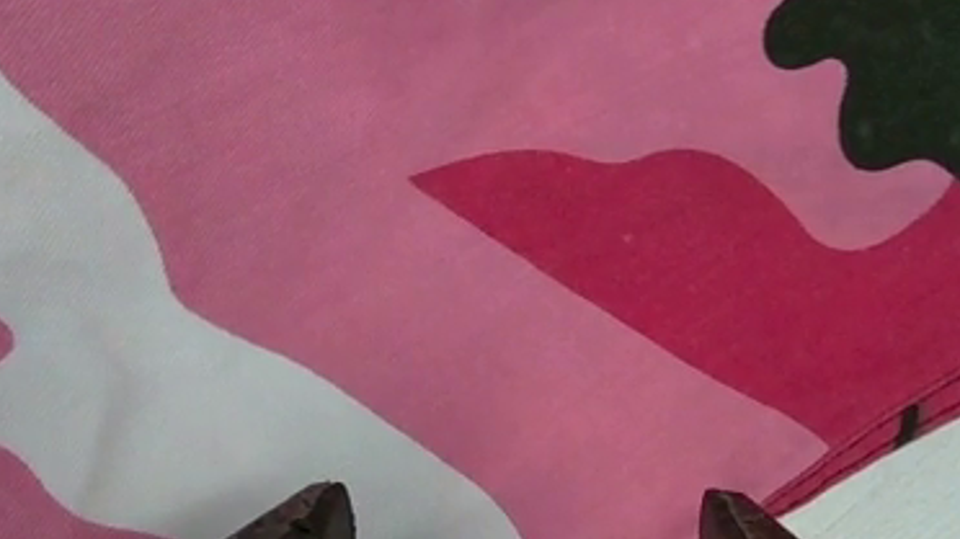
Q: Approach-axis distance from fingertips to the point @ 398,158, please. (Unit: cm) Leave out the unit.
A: 6.2
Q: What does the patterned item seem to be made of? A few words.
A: Woven fabric, possibly cotton
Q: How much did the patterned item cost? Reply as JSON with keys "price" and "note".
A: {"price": null, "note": "The price can't be told from the photo."}
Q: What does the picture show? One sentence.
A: A close-up of a patterned cloth with wavy pink, red, white and dark green shapes, lying on a pale surface, with two dark gripper tips at the bottom edge.
